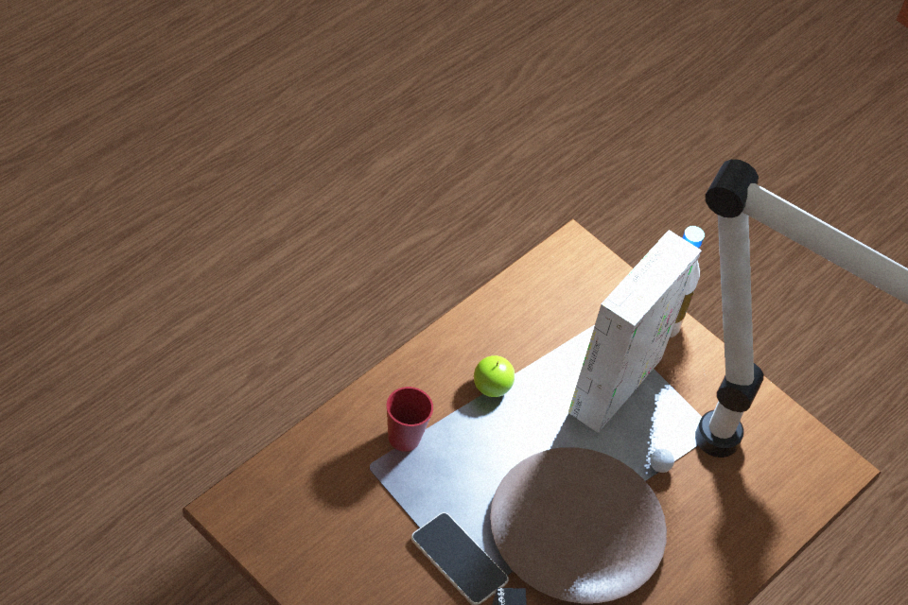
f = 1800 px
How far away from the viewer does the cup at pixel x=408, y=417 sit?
about 2.70 metres
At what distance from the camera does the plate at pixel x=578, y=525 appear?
about 2.65 metres
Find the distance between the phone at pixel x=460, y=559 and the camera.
about 2.58 metres
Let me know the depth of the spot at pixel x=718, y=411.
about 2.70 metres
